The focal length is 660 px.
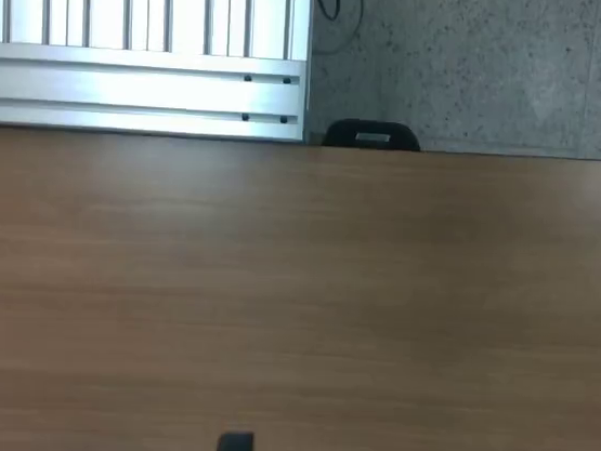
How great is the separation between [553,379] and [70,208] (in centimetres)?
44.2

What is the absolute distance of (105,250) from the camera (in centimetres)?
57.3

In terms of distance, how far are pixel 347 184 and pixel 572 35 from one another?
931mm

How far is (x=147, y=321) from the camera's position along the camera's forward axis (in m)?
0.579

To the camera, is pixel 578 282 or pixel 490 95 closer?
pixel 578 282

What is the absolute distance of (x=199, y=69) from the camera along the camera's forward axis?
19.36 inches

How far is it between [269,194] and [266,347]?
135mm

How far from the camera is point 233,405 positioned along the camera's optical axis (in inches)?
23.04

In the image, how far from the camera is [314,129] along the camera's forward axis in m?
1.311

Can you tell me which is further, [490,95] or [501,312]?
[490,95]

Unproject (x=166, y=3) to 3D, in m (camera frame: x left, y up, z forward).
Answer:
(0.099, 0.164, 0.493)

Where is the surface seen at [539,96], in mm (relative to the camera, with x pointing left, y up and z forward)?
(-468, 252, 1297)

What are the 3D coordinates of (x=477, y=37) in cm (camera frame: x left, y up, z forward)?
(-34.3, 36.6, 128.7)

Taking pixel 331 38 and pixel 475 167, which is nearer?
pixel 475 167

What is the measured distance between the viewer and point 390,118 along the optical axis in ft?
4.278

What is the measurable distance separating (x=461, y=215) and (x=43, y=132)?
361mm

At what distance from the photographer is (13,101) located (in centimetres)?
50.9

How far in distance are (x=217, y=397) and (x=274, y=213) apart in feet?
0.558

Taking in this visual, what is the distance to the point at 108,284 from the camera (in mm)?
576

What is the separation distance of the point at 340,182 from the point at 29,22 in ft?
0.884

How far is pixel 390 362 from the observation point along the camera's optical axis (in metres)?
0.580
